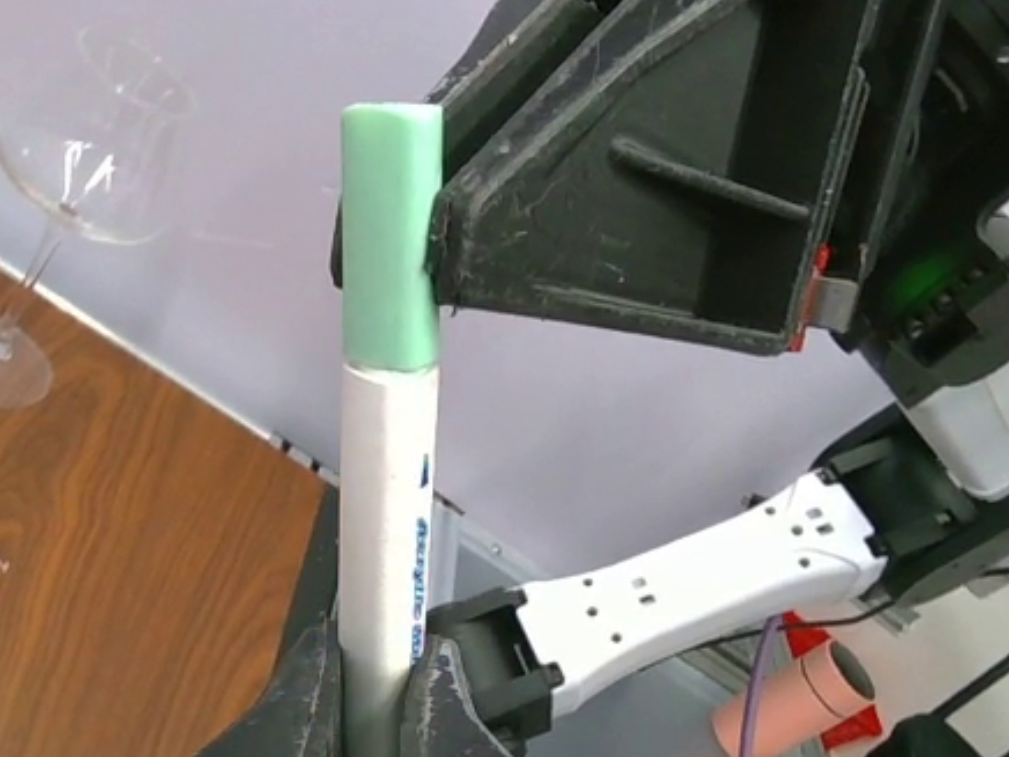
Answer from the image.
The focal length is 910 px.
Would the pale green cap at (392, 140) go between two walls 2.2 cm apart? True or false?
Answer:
True.
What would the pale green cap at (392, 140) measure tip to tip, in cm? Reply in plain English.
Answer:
About 3.0 cm, I think.
